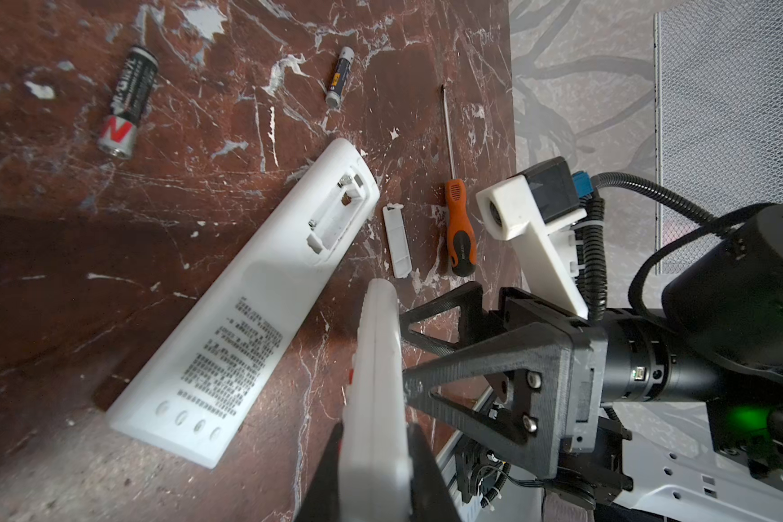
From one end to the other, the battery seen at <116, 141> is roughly 0.04 m.
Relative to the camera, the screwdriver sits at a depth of 0.33 m.
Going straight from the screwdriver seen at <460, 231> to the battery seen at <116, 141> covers 0.29 m.
